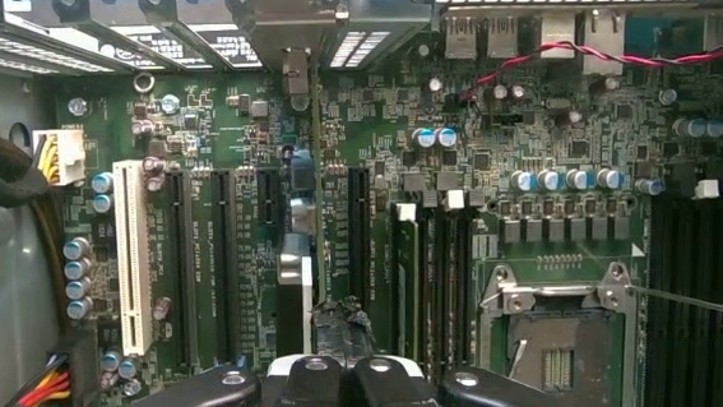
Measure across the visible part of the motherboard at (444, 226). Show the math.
Real span: about 27.3 cm
Edges: (65, 216), (649, 232)
Span in the image = sqrt((649 - 65)^2 + (232 - 216)^2) = 584 px
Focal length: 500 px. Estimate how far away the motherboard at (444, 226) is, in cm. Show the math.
Distance from the camera = focal length * real span / span in the image = 500 * 27.3 / 584 = 23.4 cm
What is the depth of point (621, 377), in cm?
24.1
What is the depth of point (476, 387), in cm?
9.6
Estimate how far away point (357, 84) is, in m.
0.23
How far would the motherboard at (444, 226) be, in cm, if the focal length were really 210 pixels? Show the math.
Distance from the camera = focal length * real span / span in the image = 210 * 27.3 / 584 = 9.8 cm
